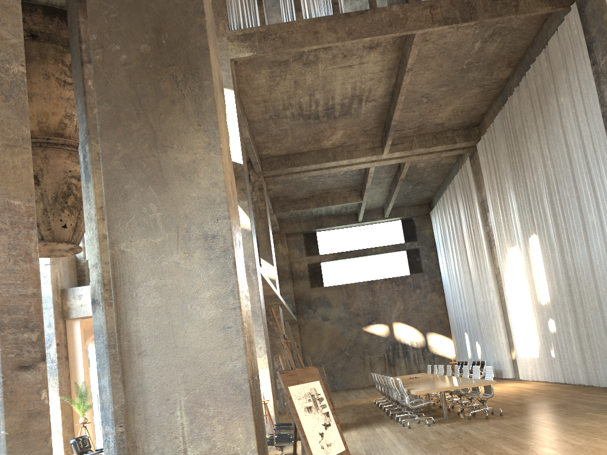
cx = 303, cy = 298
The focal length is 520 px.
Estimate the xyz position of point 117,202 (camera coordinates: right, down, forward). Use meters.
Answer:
(-1.64, -0.84, 4.59)

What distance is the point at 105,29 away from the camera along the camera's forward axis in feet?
15.8

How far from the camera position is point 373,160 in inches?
783

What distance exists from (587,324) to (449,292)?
43.2 ft

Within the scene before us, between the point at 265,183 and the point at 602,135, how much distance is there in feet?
39.5

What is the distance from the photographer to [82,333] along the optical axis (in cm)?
1208

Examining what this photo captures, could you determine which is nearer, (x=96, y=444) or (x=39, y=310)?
(x=39, y=310)

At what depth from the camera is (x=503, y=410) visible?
451 inches

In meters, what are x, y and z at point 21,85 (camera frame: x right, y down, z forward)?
(-2.25, -1.70, 4.15)

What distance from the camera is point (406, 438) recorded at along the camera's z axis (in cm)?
953

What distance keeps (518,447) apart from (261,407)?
4.44m

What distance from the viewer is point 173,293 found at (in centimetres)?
447

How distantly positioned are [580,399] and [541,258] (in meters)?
4.95

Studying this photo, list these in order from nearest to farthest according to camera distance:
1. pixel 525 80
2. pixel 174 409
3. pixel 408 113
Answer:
1. pixel 174 409
2. pixel 525 80
3. pixel 408 113

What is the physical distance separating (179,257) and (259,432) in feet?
5.44

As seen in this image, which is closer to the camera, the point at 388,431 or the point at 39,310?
the point at 39,310

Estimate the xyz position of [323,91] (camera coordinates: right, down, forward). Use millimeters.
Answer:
(580, -6036, 15228)

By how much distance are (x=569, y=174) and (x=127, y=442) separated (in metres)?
12.5

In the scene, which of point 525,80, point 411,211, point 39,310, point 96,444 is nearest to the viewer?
point 39,310

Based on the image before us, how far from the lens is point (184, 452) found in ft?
14.1

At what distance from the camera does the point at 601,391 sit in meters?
12.3

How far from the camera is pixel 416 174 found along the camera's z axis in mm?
23505

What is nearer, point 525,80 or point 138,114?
point 138,114
